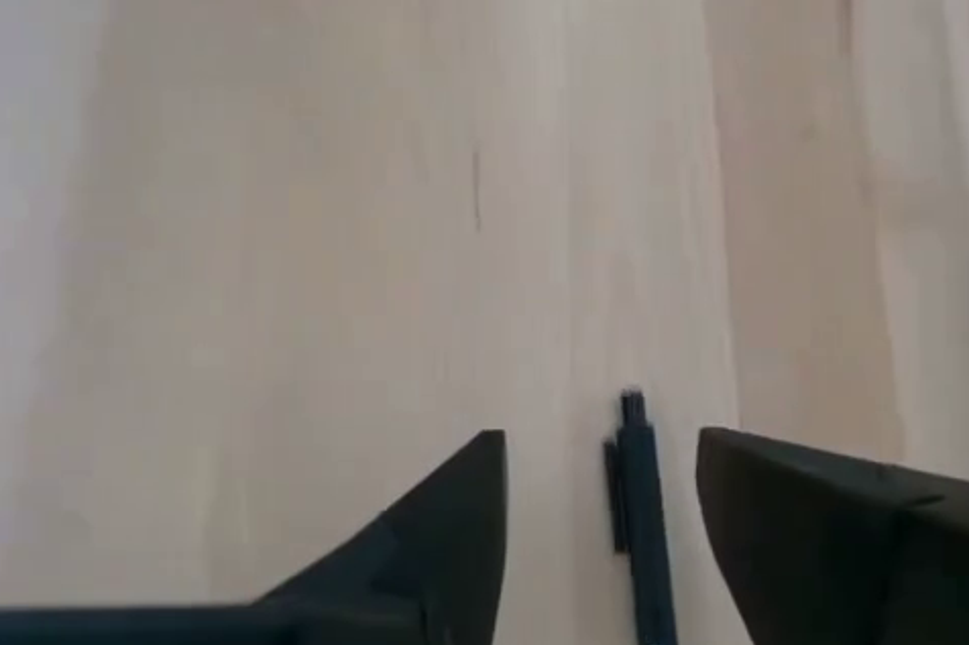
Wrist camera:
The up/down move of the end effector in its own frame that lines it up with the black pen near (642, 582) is 6.3 centimetres down.
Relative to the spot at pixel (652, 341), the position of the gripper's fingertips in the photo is lower.
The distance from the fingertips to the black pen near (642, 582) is 8.1 centimetres.
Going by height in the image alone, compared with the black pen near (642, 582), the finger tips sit higher.
